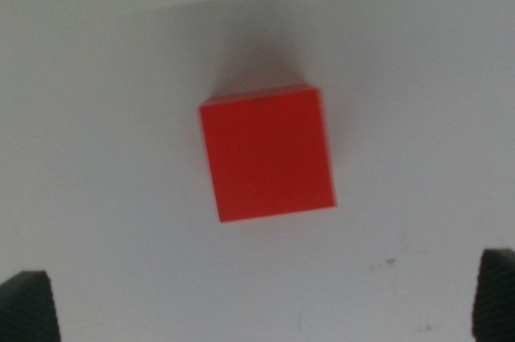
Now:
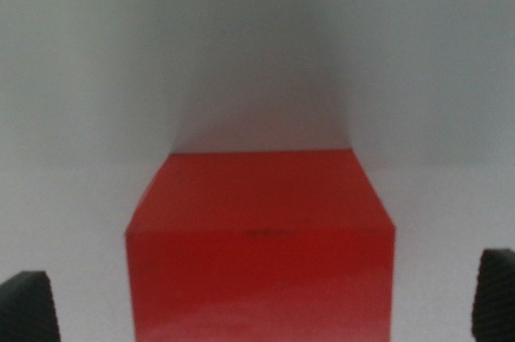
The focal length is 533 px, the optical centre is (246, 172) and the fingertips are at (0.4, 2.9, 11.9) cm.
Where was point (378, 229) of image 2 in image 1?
[310, 91]
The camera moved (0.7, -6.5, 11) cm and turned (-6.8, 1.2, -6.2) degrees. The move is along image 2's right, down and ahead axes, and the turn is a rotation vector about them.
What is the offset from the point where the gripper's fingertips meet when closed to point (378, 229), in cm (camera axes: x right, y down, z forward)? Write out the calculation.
Same point in image 1: (310, 91)
Lens distortion: small
Without the rotation = (310, 91) rotated by (6.8, -1.2, 6.2) degrees = (312, 32)
Disparity in y = 32 - 229 = -197 px
Pixels from centre = 32 - 172 = -140 px
Depth = (focal length * move down - pixels from centre * move ahead) / disparity = (533 * (-6.5) - (-140) * 11) / (-197) = (-3464.5 - (-1540)) / (-197) = -1924.5 / (-197) = 9.8 cm
Right of the camera = (x - centre x) * depth / focal length = (378 - 246) * 9.8 / 533 = 2.4 cm
Down from the camera = (y - centre y) * depth / focal length = (229 - 172) * 9.8 / 533 = 1.0 cm
Offset = (right, down, depth) - fingertips = (2.4, 1.0, 9.8) - (0.4, 2.9, 11.9) = (2.0, -1.9, -2.1) cm
Between the fingers? no
